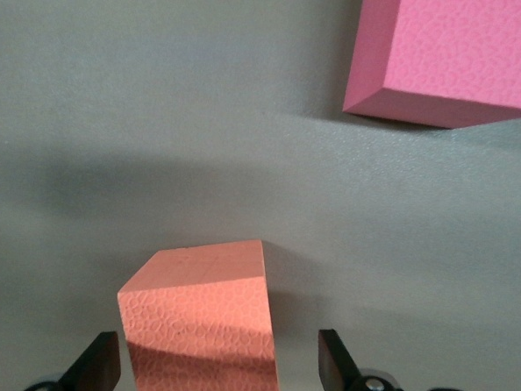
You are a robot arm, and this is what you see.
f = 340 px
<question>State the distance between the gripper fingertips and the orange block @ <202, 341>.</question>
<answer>Approximately 36 mm.</answer>
